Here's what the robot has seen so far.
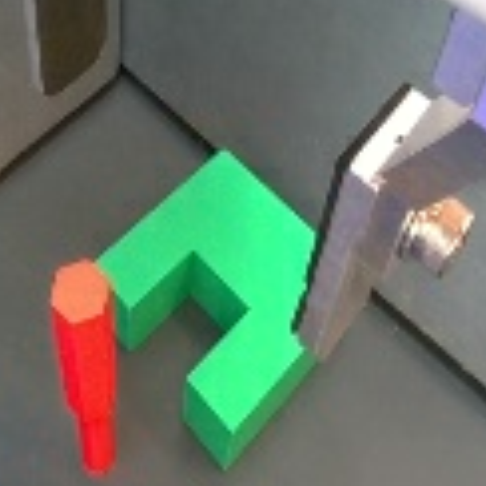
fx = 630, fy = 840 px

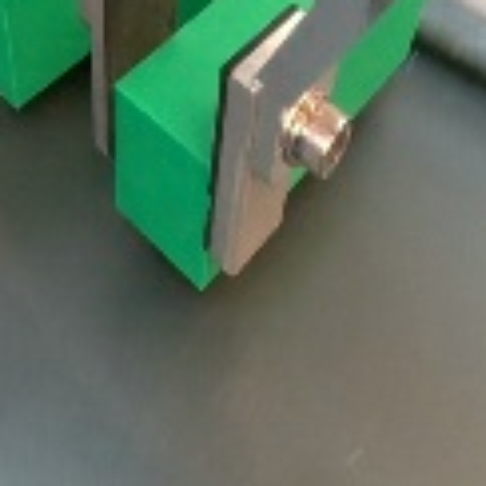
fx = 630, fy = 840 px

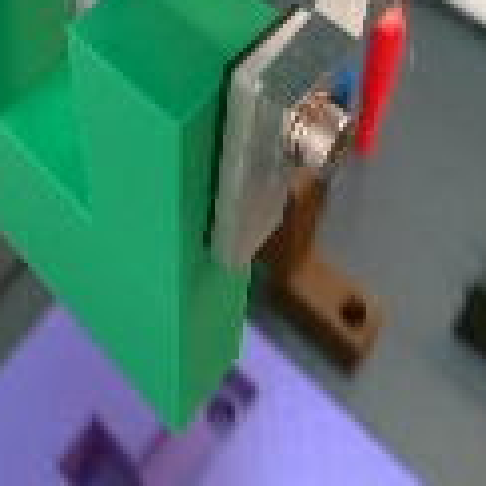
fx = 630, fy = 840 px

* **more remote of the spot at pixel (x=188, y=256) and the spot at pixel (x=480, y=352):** the spot at pixel (x=480, y=352)
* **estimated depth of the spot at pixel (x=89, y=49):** 5.0 in
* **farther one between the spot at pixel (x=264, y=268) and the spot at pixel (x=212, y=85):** the spot at pixel (x=264, y=268)
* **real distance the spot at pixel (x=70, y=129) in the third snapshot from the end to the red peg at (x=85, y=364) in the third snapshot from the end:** 8.1 in
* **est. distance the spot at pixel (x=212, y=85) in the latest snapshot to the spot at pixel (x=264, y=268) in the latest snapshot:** 14.3 in
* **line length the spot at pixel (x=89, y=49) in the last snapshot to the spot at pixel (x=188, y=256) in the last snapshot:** 1.6 in
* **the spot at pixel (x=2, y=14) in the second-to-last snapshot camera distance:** 6.5 in
